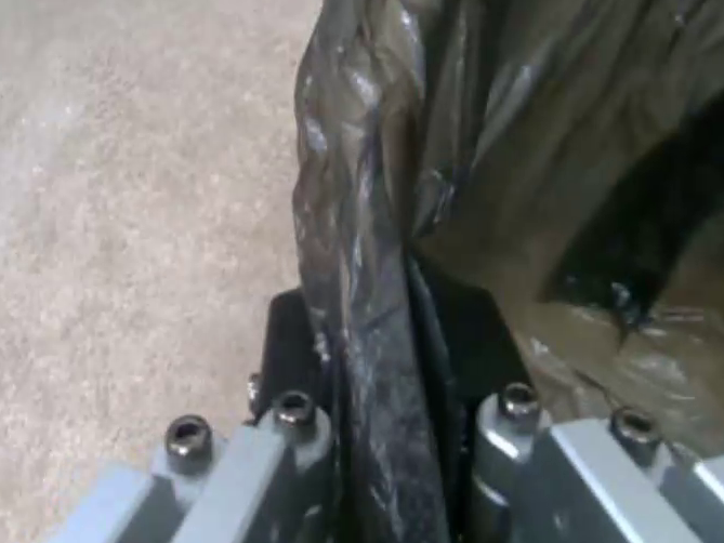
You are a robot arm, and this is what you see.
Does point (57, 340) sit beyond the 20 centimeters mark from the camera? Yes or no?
Yes.
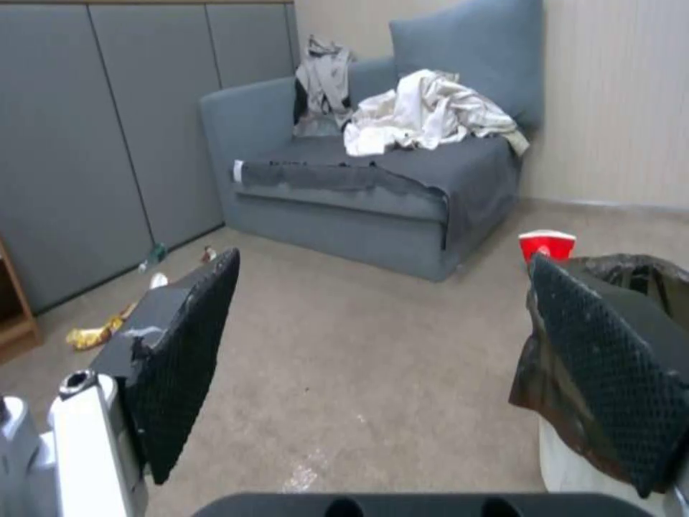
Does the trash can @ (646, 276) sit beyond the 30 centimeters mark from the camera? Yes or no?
Yes.
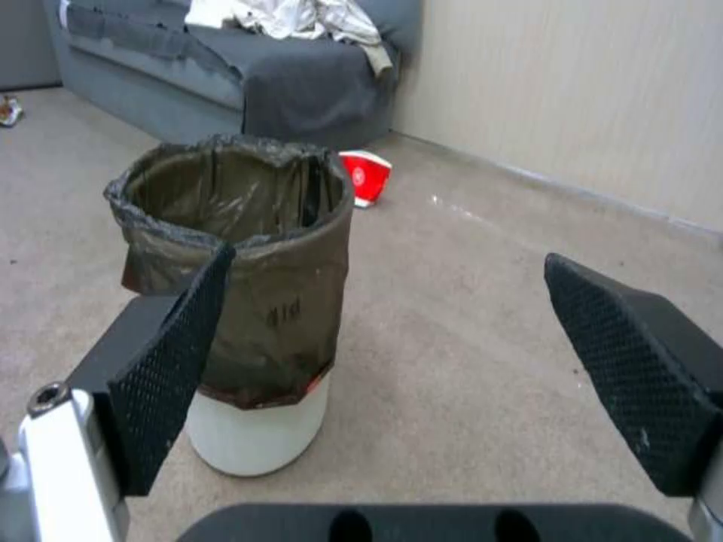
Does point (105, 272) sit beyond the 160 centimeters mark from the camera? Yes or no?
No.
